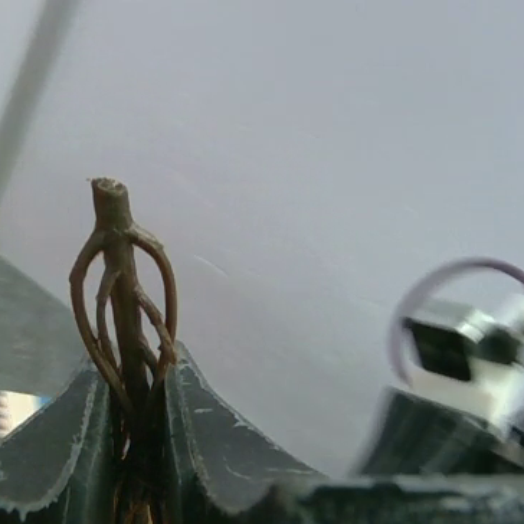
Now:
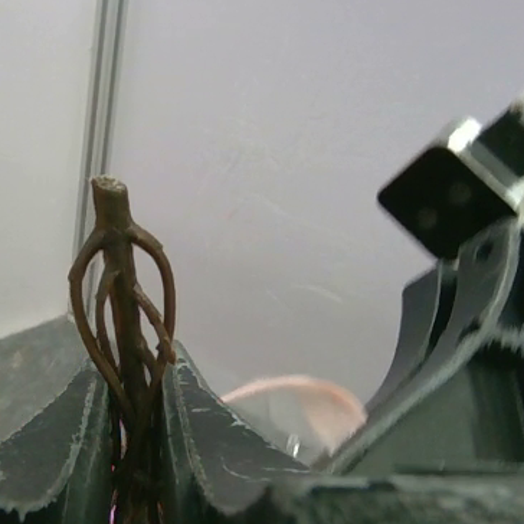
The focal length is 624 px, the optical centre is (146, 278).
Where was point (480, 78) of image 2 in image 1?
[375, 138]
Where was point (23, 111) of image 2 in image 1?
out of view
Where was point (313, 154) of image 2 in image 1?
[232, 154]
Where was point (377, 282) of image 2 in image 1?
[256, 270]
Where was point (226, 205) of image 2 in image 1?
[145, 172]
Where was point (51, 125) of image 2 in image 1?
out of view
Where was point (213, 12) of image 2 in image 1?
out of view
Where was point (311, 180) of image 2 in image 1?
[225, 174]
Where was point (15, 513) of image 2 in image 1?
on the gripper
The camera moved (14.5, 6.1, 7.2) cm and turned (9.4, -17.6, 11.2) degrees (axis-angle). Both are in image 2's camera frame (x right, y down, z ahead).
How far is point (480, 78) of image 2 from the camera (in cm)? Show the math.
Same point in image 1: (375, 138)
Lens distortion: small
Without the rotation = (375, 138) rotated by (-9.4, 17.6, -11.2) degrees = (587, 160)
Parallax in x = 587 − 480 = 107 px
Pixels from centre = 587 − 146 = 441 px
Depth = (focal length × move right − pixels from centre × move ahead) / parallax = (624 × 14.5 − 441 × 7.2) / 107 = (9048 − 3175.2) / 107 = 5872.8 / 107 = 54.9 cm
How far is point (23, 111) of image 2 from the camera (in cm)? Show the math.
Same point in image 1: out of view, so can't triangulate
Depth by eye ≈ 77.0 cm
